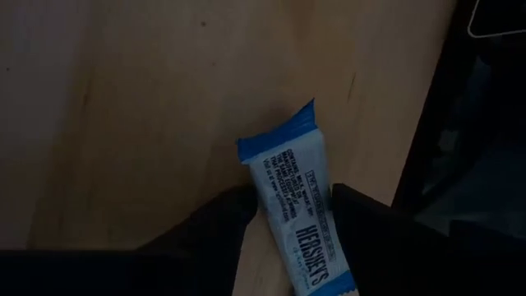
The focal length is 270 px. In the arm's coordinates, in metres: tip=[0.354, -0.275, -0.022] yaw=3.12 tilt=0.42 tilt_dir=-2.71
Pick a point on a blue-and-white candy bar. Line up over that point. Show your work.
Blue-and-white candy bar: pixel (293, 205)
Spot straight below the gripper: (289, 196)
Offset right in the image ≈ -0.005 m
Offset up in the image ≈ 0.002 m
Image right, in the arm's axes = (cos(yaw), sin(yaw)) = (cos(3.12), sin(3.12)) = (-1.000, 0.022)
Image up, in the arm's axes = (-sin(yaw), cos(yaw)) = (-0.022, -1.000)
Move = offset right × image right + offset up × image up = -0.005 × (-1.000, 0.022) + 0.002 × (-0.022, -1.000) = (0.005, -0.002) m
New position = tip + move = (0.354, -0.275) + (0.005, -0.002) = (0.359, -0.277) m
Distance to move = √(0.005² + (-0.002)²) = 0.005 m
Already lined up (within 0.02 m)? 0.005 < 0.02, so yes
